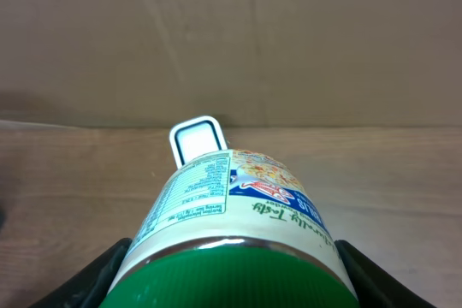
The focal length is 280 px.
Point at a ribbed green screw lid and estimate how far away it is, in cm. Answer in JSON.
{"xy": [226, 276], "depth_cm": 5.9}
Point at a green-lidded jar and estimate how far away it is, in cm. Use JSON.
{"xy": [232, 248], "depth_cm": 6.4}
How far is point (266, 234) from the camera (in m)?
0.07
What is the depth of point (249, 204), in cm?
7.8
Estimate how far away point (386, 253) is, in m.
0.41
